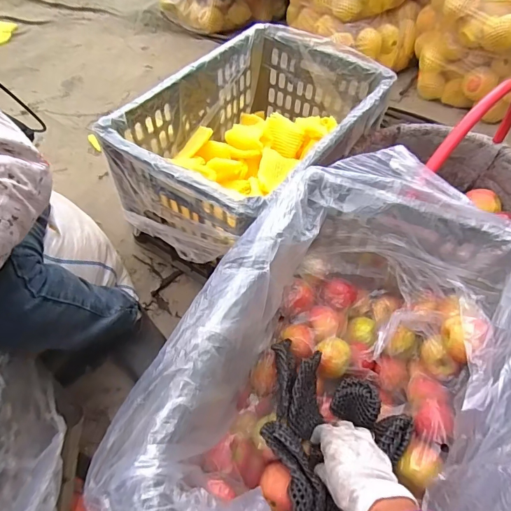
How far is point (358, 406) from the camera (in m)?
0.57
